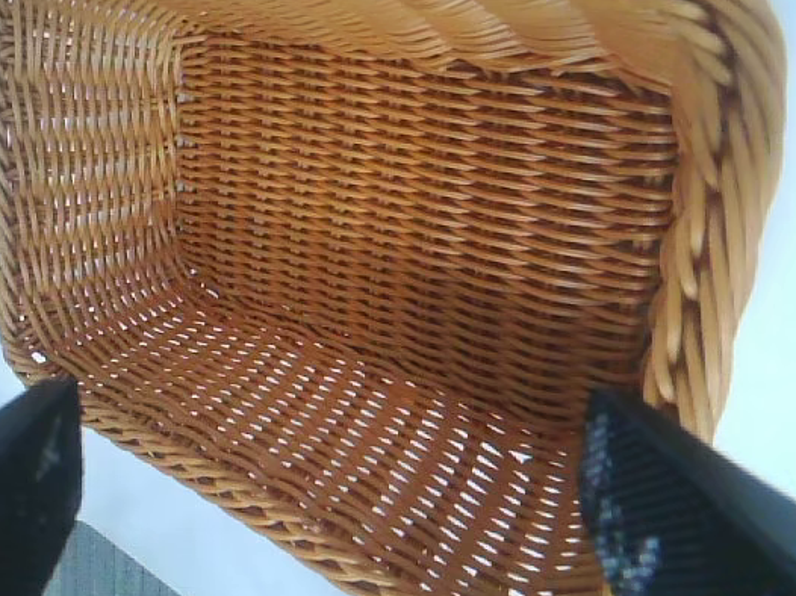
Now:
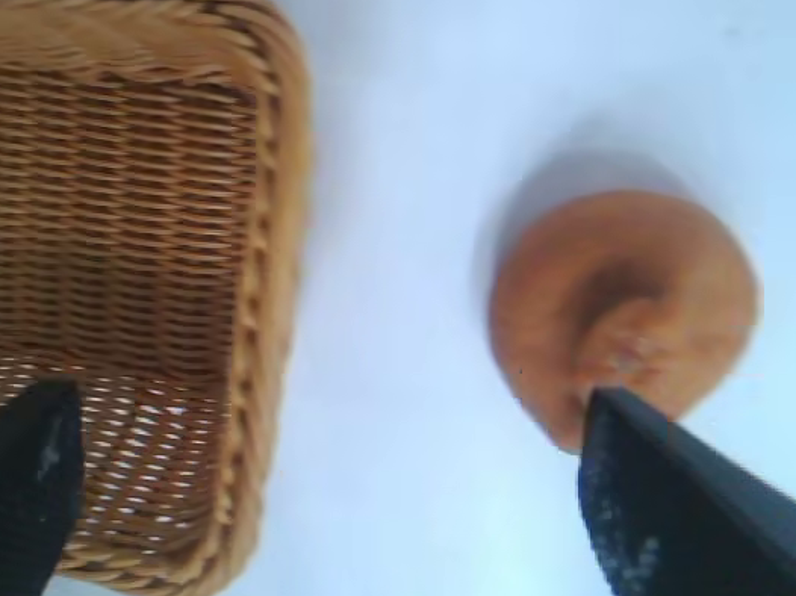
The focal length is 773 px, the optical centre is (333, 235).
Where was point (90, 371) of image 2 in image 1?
[422, 390]
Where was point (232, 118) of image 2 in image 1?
[609, 116]
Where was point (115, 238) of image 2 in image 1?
[458, 248]
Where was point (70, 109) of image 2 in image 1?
[416, 102]
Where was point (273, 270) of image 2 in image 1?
[708, 328]
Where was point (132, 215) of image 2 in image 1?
[478, 224]
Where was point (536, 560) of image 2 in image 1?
out of view
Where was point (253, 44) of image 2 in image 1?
[702, 16]
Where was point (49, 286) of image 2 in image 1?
[383, 292]
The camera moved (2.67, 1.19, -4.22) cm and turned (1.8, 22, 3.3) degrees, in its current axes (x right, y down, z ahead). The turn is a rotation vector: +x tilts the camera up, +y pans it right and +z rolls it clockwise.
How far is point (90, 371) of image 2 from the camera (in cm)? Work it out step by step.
Match in image 1: (422, 390)
Lens distortion: small
Corrected for the turn = (422, 390) rotated by (-1.8, -22, -3.3) degrees = (129, 424)
Shift in y = 424 - 371 = 53 px
Pixels from centre = 424 - 235 = 189 px
Depth = (focal length * move down - pixels from centre * move ahead) / shift = (773 * 1.19 - 189 * (-4.22)) / 53 = (919.87 - (-797.58)) / 53 = 1717.45 / 53 = 32.4 cm
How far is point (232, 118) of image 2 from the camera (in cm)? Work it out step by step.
Match in image 1: (609, 116)
Lens distortion: small
Corrected for the turn = (609, 116) rotated by (-1.8, -22, -3.3) degrees = (295, 141)
Shift in x = 295 - 232 = 63 px
Pixels from centre = 295 - 333 = -38 px
Depth = (focal length * move right - pixels from centre * move ahead) / shift = (773 * 2.67 - (-38) * (-4.22)) / 63 = (2063.91 - 160.36) / 63 = 1903.55 / 63 = 30.2 cm
